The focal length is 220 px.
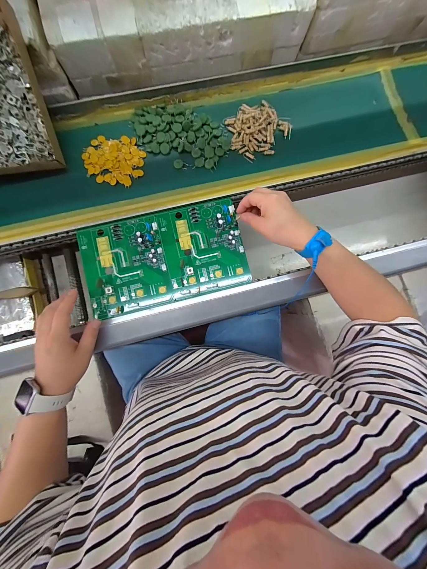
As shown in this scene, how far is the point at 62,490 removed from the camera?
0.917 ft

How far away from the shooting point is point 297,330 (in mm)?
743

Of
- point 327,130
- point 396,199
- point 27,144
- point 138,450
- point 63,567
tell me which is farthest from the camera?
point 396,199

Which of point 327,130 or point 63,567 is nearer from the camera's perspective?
point 63,567

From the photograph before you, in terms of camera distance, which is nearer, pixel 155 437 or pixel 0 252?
pixel 155 437

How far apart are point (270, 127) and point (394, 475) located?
0.494 metres

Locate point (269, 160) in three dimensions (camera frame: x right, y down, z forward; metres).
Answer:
(0.103, -0.226, 0.395)

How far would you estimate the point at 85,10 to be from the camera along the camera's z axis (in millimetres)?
344

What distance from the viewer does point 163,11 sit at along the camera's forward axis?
35.3 cm

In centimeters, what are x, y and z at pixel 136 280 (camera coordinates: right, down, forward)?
(-13.3, -0.7, 37.5)

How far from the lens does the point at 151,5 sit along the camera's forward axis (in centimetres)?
35.4

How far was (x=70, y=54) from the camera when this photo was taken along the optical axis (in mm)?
359

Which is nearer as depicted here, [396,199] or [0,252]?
[0,252]

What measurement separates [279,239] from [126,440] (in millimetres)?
323

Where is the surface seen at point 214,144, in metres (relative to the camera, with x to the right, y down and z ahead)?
(0.002, -0.253, 0.391)

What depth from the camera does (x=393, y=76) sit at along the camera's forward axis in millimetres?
436

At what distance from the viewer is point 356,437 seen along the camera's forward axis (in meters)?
0.201

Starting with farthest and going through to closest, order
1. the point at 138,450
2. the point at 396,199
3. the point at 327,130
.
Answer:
1. the point at 396,199
2. the point at 327,130
3. the point at 138,450

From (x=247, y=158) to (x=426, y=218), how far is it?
1.554ft

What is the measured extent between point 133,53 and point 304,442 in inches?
24.34

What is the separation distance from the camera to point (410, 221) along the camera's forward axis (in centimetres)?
52.9

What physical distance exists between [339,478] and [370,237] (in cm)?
52.9

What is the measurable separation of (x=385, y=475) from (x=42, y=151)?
585 mm
